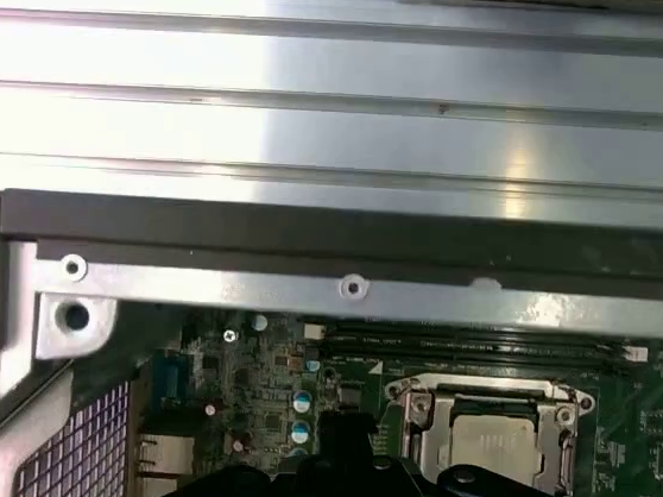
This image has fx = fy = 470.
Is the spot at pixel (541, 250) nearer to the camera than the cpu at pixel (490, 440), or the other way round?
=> spot at pixel (541, 250)
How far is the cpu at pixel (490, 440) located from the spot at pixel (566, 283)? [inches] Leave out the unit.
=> 6.7
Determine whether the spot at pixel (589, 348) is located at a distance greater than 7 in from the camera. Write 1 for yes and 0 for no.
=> 1
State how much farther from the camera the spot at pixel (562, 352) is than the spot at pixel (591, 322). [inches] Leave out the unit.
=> 5.9
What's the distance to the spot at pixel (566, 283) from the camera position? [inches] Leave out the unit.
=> 3.3
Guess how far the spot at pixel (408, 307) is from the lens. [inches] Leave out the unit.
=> 3.3
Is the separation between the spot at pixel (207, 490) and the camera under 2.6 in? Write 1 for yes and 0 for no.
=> 0
